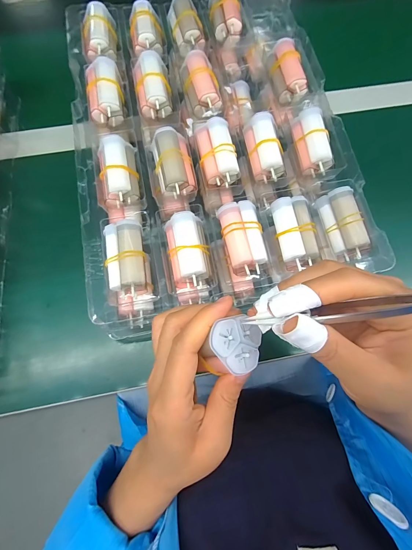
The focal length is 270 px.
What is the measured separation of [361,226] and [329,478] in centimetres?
20.5

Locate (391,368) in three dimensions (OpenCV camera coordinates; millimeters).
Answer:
(99, 50, 145)

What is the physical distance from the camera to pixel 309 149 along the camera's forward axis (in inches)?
11.04

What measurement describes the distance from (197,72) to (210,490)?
0.392 m

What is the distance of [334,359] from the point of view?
0.147 metres

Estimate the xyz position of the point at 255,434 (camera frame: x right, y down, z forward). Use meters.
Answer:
(0.045, 0.143, 0.244)

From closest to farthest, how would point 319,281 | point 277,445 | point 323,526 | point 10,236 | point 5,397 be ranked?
point 319,281, point 323,526, point 277,445, point 5,397, point 10,236

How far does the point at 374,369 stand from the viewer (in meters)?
0.143

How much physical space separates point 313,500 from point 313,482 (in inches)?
0.46

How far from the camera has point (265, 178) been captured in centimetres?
28.4

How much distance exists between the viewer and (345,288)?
0.460 ft

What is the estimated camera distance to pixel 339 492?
17.6 cm

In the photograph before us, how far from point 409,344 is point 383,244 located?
14.2 cm

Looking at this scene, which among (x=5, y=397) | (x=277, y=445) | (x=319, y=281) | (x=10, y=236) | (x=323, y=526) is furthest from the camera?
(x=10, y=236)

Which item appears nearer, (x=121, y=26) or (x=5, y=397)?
(x=5, y=397)

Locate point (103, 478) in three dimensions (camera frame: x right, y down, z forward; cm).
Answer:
(-9.2, 18.4, 24.6)

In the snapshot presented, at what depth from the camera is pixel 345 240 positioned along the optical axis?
0.255m

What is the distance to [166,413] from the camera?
158 millimetres

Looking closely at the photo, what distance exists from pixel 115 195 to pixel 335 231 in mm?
216

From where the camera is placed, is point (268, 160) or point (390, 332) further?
point (268, 160)

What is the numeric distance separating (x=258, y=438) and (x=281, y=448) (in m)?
0.021

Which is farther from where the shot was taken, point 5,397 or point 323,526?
point 5,397

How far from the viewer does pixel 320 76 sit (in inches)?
12.00
